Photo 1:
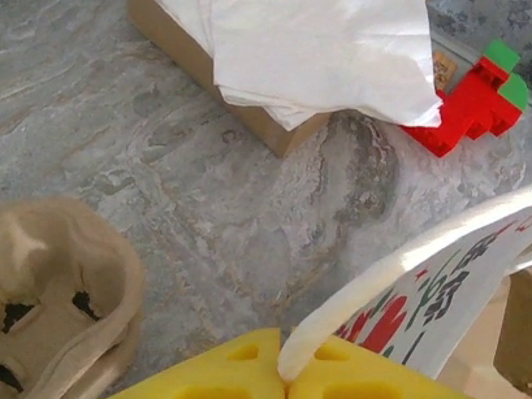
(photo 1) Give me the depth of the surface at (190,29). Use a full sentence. In camera coordinates, the surface at (190,29) has a depth of 0.417 metres.
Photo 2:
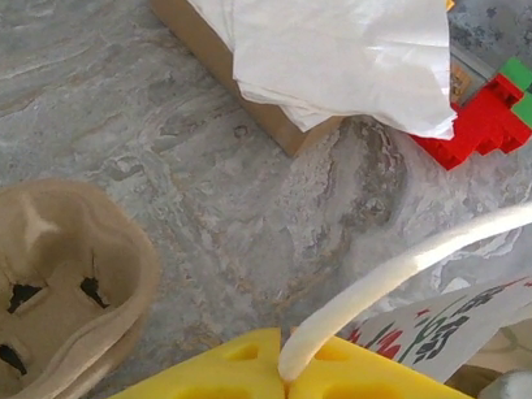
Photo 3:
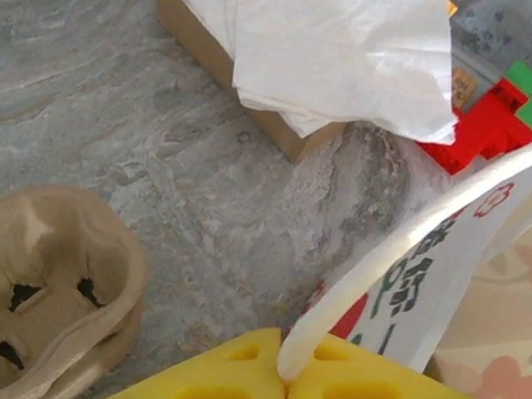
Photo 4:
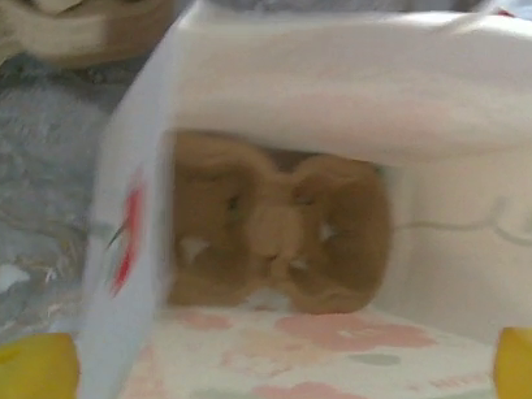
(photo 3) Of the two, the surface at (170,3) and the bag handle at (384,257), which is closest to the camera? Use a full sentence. From the camera's viewpoint, the closer of the surface at (170,3) and the bag handle at (384,257) is the bag handle at (384,257).
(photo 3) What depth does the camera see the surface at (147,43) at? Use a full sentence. Along the camera's viewing axis, the surface at (147,43) is 0.476 metres out.
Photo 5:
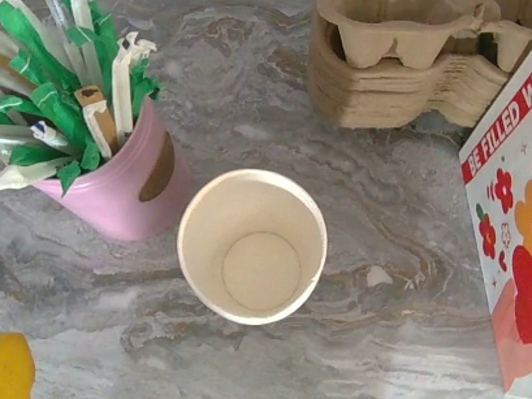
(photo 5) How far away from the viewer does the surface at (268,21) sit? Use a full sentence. In camera coordinates, the surface at (268,21) has a depth of 0.533 metres.
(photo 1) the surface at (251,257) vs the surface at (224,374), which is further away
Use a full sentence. Seen from the camera, of the surface at (251,257) and the surface at (224,374) the further one is the surface at (251,257).
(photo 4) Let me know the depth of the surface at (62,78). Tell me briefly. The surface at (62,78) is at a depth of 0.373 metres.
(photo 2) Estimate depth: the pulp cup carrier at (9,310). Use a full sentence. The pulp cup carrier at (9,310) sits 0.262 metres from the camera.
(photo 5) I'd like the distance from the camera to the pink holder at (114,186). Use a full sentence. Seen from the camera, the pink holder at (114,186) lies at a depth of 0.350 metres.
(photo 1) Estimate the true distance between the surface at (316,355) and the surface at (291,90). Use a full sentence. The real-world distance between the surface at (316,355) and the surface at (291,90) is approximately 0.338 metres.
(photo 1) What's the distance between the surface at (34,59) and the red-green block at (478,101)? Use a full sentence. The estimated distance from the red-green block at (478,101) to the surface at (34,59) is 0.405 metres.
